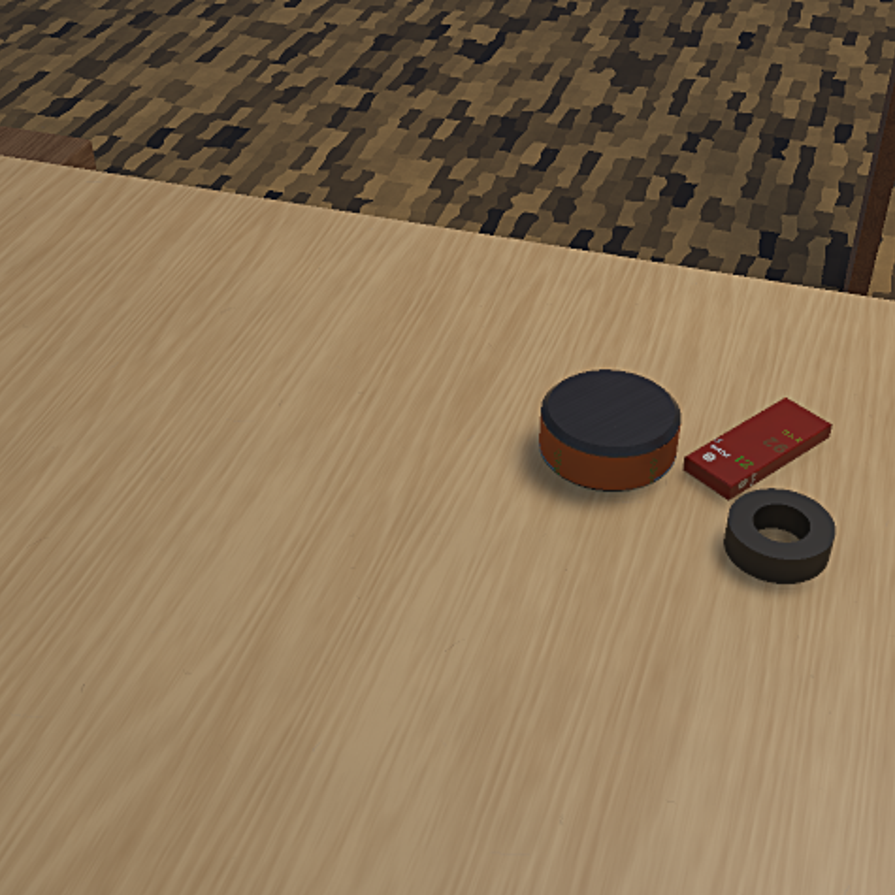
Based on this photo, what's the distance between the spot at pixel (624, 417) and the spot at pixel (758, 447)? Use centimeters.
8.7 cm.
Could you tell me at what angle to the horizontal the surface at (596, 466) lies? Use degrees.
90°.
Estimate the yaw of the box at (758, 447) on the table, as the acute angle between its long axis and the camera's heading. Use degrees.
50°.
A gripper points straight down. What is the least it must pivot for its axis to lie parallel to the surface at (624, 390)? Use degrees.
90°.
